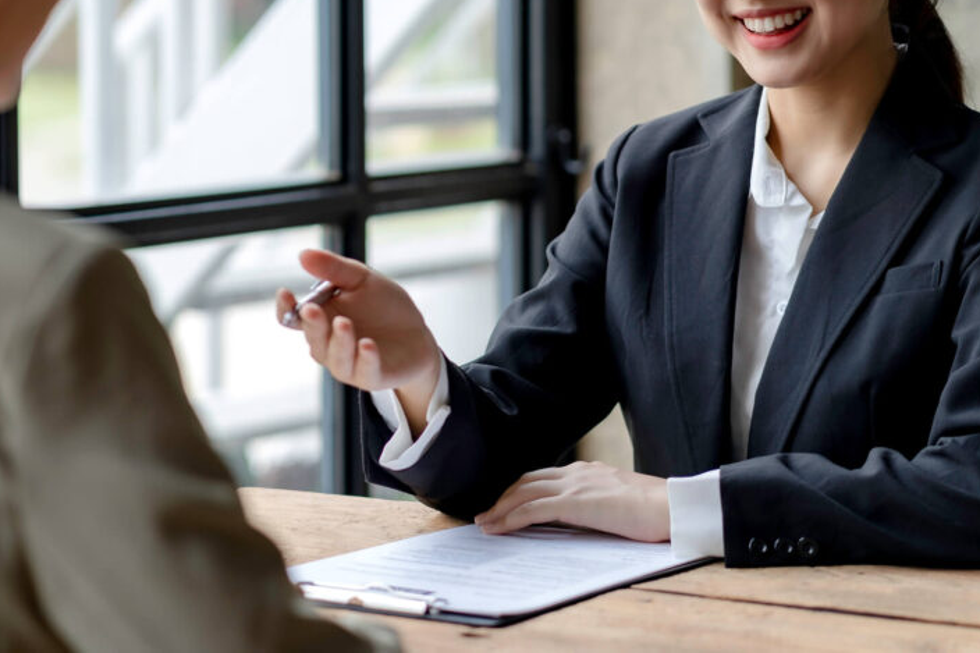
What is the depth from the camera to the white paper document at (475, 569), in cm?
295.4
